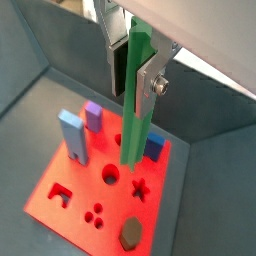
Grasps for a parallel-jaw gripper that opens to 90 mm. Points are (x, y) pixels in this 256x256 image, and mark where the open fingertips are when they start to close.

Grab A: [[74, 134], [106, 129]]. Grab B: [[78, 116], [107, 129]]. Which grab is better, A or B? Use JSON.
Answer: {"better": "B", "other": "slips"}

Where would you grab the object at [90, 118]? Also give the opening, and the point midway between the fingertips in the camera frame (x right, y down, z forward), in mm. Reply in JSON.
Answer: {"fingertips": [[80, 110], [108, 127]], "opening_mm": 75, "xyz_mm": [-70, -15, 361]}

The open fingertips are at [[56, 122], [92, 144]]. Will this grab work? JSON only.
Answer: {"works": true}

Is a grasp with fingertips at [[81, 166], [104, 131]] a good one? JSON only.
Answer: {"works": false, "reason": "misses"}

